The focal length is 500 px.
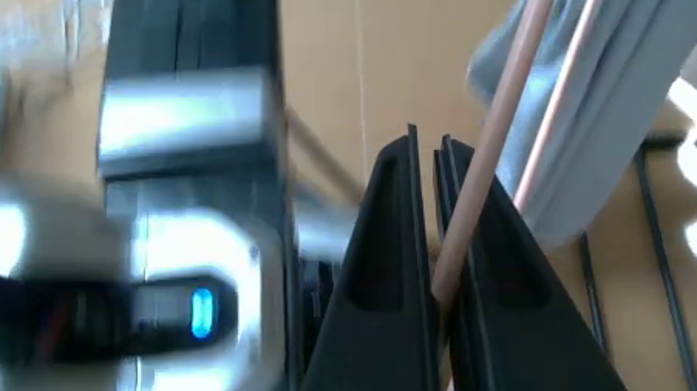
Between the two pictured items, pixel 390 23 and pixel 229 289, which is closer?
pixel 229 289

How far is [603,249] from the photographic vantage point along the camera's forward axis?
3.303ft

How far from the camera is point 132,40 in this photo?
443 mm

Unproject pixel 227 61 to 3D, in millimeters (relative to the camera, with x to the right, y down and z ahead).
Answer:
(-100, -113, 425)

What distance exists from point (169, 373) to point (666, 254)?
0.994 metres

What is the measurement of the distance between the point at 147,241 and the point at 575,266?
0.885 meters

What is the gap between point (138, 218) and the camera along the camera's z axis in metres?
0.407

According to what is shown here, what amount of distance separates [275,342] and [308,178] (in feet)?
2.701

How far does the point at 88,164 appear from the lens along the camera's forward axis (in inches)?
49.74

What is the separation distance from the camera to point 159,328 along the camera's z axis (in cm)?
36.7

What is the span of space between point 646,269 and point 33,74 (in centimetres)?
156.0

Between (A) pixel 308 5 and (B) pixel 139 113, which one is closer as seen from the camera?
(B) pixel 139 113

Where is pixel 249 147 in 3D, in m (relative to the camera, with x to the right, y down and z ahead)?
(-0.077, -0.038, 0.402)

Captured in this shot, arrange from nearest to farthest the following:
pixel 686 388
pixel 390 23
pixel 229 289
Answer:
pixel 229 289, pixel 686 388, pixel 390 23

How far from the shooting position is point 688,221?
985mm

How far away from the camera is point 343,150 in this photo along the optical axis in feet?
3.884

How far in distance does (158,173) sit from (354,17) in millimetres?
1035

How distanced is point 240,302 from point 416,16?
110.3 centimetres

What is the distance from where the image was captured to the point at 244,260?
1.225ft

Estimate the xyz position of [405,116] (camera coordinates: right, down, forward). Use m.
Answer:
(0.139, -0.189, 1.191)

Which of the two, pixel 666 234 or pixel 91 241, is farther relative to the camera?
pixel 666 234

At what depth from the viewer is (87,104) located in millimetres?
1316

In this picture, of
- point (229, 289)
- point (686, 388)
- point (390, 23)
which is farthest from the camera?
point (390, 23)
